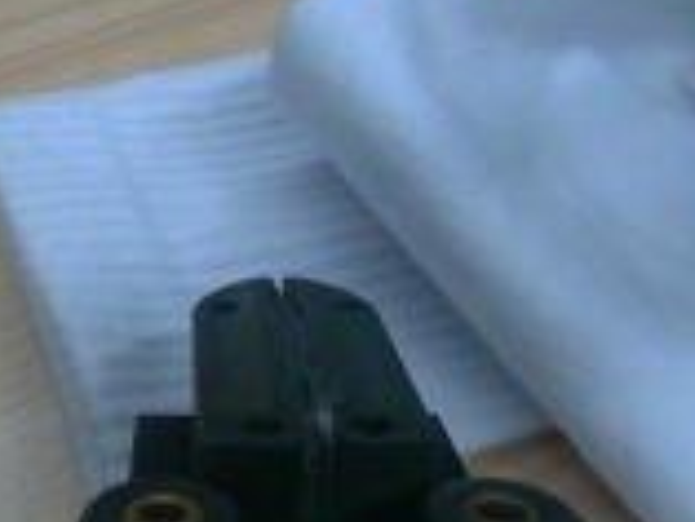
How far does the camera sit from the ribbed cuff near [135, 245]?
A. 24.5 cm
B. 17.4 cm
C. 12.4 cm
C
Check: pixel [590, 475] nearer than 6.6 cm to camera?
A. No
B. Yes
A
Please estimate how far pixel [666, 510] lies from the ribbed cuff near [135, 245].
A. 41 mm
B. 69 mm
B
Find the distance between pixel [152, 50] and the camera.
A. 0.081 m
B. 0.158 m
B
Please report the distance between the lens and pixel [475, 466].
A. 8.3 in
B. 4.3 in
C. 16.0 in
B
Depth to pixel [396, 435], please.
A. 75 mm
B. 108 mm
A
